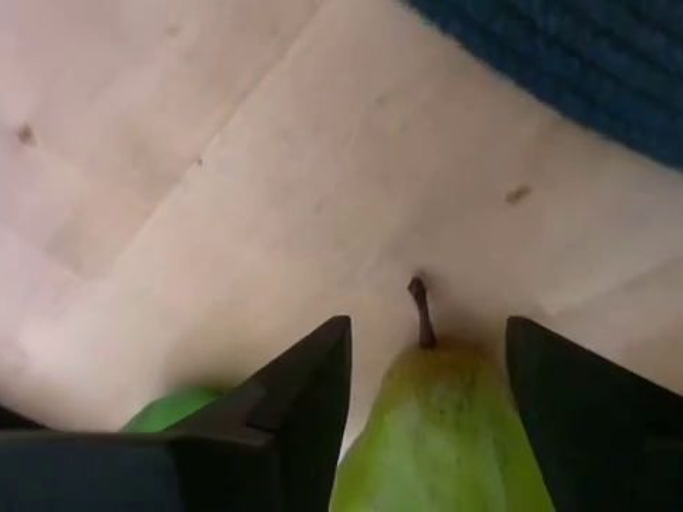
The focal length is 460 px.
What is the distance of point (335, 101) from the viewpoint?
9.3 centimetres

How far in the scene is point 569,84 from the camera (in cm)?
7.9

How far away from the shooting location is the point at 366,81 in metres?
0.09

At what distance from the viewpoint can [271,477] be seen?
0.06 m

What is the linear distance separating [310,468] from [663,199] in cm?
8.7

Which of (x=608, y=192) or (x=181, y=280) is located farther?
(x=181, y=280)

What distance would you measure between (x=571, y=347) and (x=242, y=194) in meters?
0.08

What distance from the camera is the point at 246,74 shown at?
0.09 metres

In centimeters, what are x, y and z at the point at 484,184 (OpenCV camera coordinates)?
(3.1, -1.6, 9.7)

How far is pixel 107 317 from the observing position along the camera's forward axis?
154 millimetres

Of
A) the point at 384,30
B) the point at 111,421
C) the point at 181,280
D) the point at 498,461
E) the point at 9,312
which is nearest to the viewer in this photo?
the point at 384,30

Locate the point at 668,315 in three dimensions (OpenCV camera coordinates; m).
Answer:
(0.083, 0.015, 0.108)

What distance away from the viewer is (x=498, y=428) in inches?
4.27

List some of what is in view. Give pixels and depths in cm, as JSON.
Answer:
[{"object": "green pear", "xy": [434, 425], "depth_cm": 10.9}]

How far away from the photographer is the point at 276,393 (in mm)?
70

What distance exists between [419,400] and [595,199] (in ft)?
0.21

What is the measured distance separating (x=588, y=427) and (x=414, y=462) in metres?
0.05

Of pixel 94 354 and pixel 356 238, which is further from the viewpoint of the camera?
pixel 94 354
